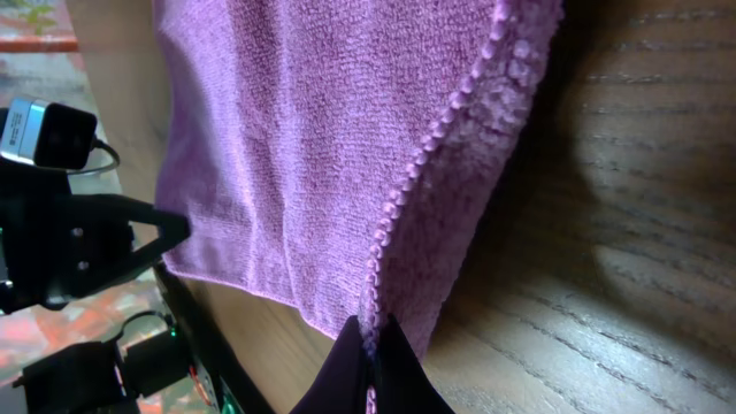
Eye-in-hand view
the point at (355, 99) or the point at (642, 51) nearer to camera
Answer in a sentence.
Looking at the point at (355, 99) and the point at (642, 51), the camera sits closer to the point at (642, 51).

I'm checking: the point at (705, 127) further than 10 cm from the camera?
no

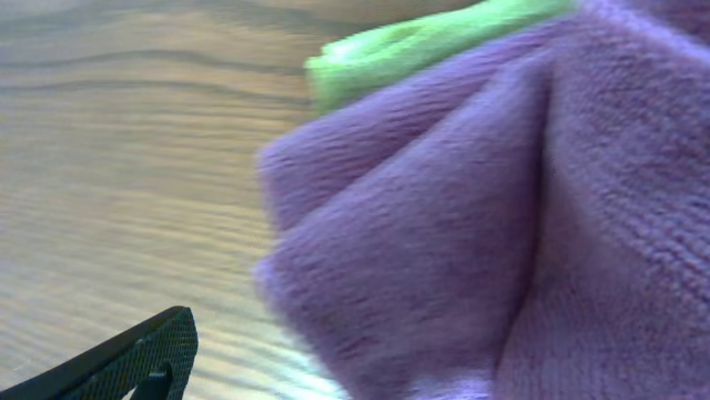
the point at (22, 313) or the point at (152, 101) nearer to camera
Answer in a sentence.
Looking at the point at (22, 313) and the point at (152, 101), the camera sits closer to the point at (152, 101).

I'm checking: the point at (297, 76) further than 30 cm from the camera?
no

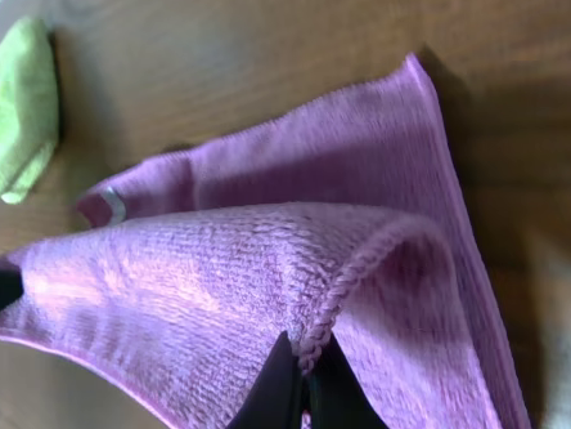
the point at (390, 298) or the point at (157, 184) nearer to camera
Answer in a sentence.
Looking at the point at (390, 298) and the point at (157, 184), the camera sits closer to the point at (390, 298).

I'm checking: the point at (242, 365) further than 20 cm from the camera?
no

